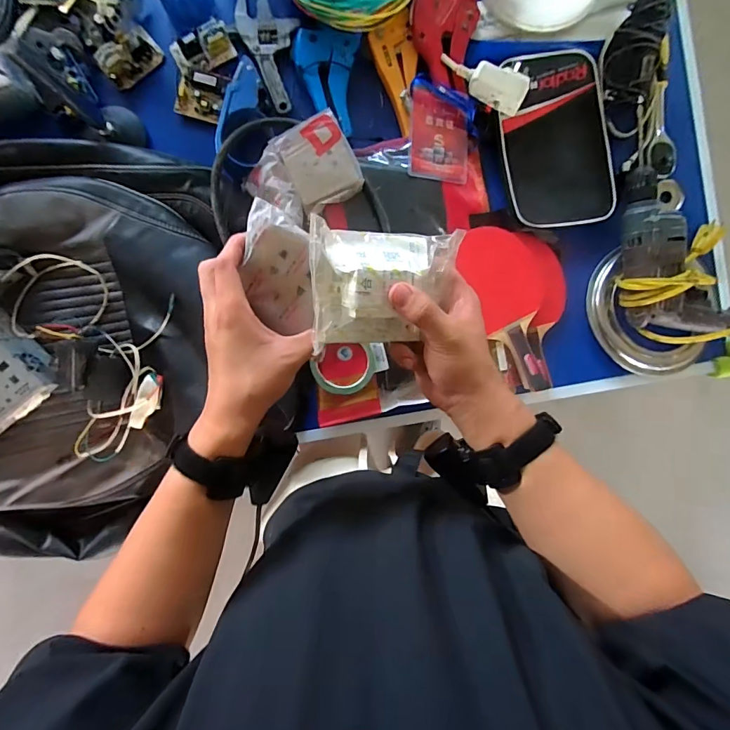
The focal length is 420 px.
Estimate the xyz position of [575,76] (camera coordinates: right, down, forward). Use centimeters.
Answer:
(32.7, -44.6, 65.3)

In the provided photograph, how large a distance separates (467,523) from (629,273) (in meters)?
0.51

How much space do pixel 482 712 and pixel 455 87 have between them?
29.57 inches

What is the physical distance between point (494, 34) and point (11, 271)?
2.583 ft

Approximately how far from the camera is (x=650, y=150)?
2.149ft

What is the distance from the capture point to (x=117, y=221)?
0.58 m

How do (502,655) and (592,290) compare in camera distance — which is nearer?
(502,655)

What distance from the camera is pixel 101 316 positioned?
0.62 metres

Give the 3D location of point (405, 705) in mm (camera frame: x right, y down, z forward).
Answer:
(21, 178, 221)

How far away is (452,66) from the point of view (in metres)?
0.63

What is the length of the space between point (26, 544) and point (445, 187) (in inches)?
33.15

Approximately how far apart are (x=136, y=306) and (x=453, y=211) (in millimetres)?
492

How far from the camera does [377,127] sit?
67.1 centimetres

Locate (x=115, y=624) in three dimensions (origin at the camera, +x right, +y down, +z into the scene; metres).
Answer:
(-0.189, 0.197, 0.320)

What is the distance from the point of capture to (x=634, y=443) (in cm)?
189.6

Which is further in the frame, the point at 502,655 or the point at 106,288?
the point at 106,288

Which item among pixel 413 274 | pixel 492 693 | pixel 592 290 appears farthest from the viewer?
pixel 592 290

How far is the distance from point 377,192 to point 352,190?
3.7cm

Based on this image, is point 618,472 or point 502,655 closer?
point 502,655

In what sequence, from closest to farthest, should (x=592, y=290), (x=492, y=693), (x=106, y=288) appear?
(x=492, y=693), (x=106, y=288), (x=592, y=290)

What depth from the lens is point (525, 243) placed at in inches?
24.80

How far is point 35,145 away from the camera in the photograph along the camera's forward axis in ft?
1.89

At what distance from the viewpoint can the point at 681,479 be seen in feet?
6.17
